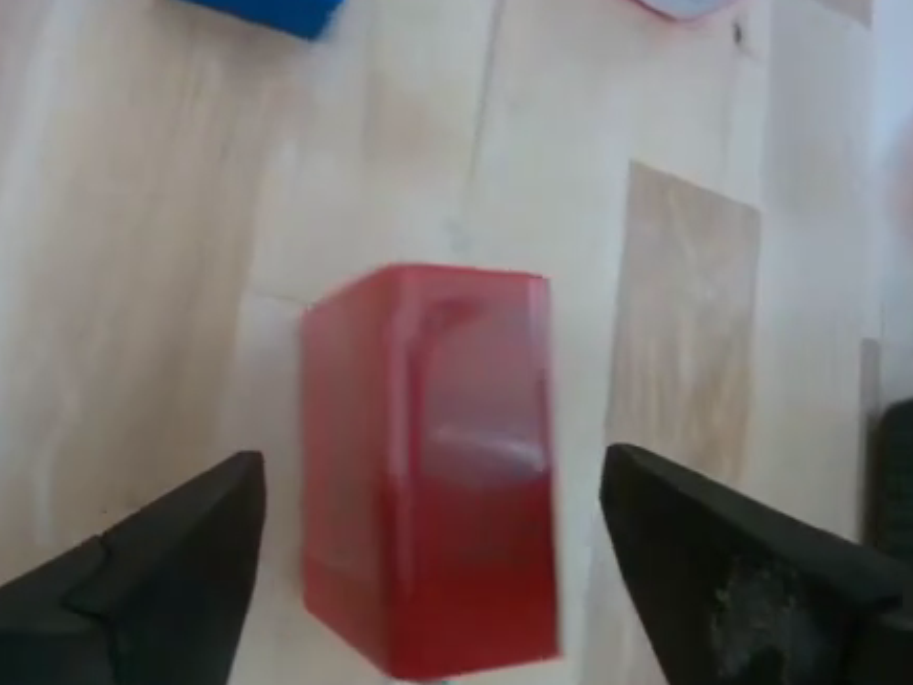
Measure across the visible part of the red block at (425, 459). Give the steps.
True span ≈ 5.6 cm
Edges: (419, 264), (432, 680)
Span in pixels = √((432 − 419)² + (680 − 264)²) = 416 px
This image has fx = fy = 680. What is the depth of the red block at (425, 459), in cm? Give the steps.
Depth = focal length × true span / span in pixels = 680 × 5.6 / 416 = 9.2 cm
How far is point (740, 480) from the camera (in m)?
0.180
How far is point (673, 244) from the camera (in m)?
0.178
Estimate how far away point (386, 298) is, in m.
0.096
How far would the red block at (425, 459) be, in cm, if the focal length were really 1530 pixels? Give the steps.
Depth = focal length × true span / span in pixels = 1530 × 5.6 / 416 = 20.6 cm
